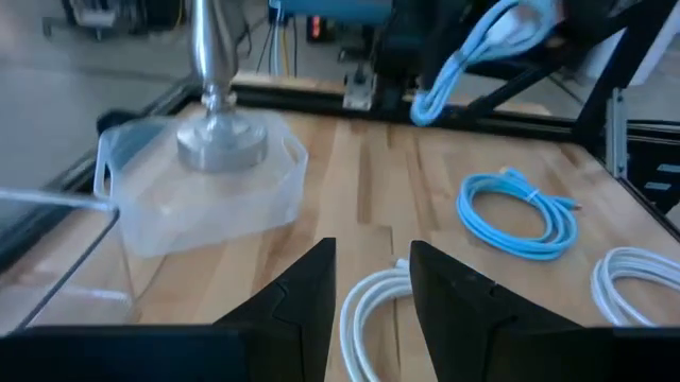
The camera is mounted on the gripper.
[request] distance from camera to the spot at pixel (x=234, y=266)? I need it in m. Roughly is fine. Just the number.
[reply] 0.34
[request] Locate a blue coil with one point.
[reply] (x=517, y=213)
